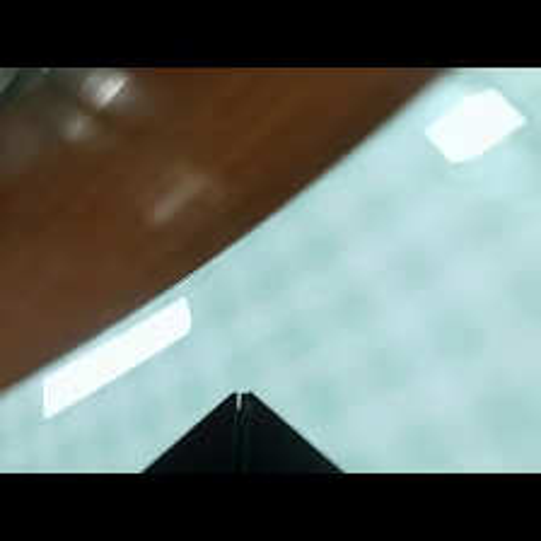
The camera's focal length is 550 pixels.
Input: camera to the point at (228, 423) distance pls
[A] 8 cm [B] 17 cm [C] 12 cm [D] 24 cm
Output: [B]
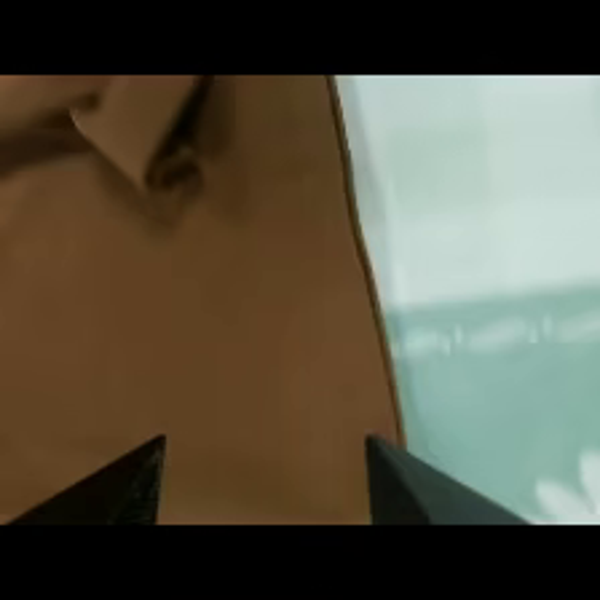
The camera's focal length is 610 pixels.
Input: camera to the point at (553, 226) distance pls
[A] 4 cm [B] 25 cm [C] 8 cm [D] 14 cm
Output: [B]
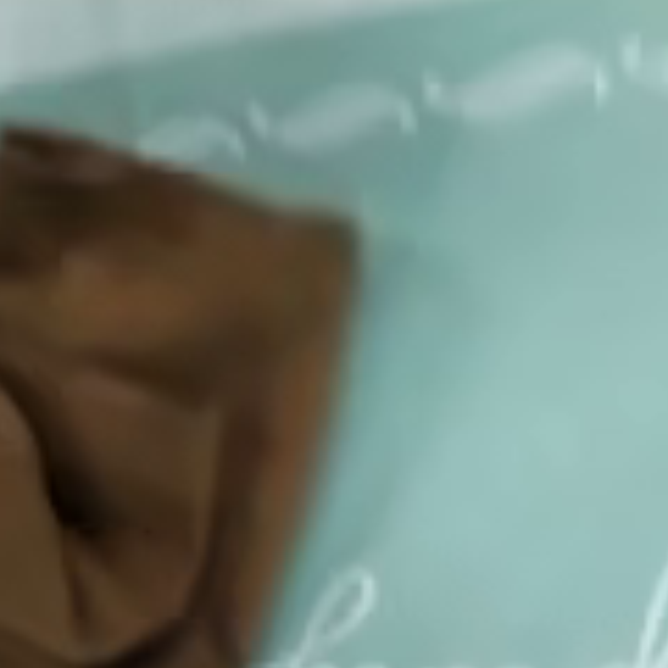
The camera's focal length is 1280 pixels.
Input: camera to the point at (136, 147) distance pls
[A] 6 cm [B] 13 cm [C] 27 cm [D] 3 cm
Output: [C]
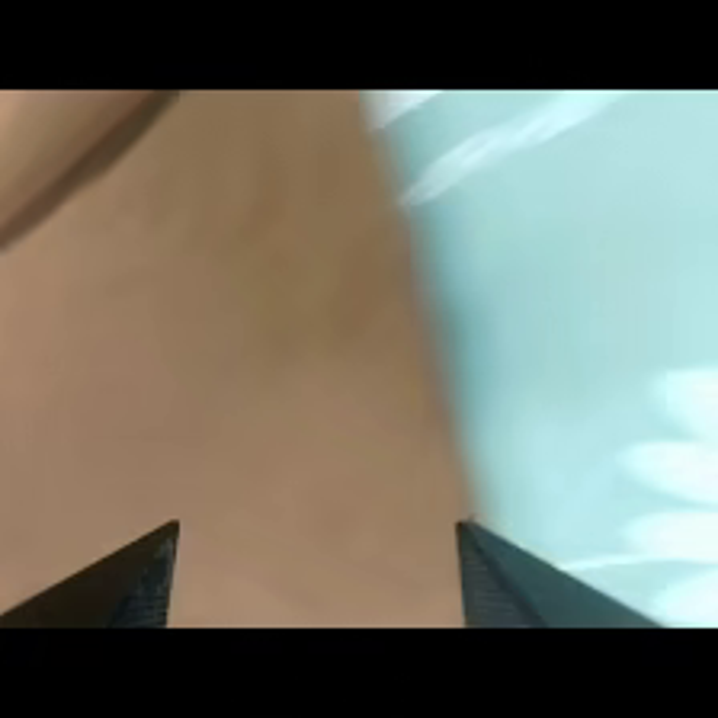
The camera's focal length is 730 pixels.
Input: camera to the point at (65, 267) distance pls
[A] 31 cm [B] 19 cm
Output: [A]
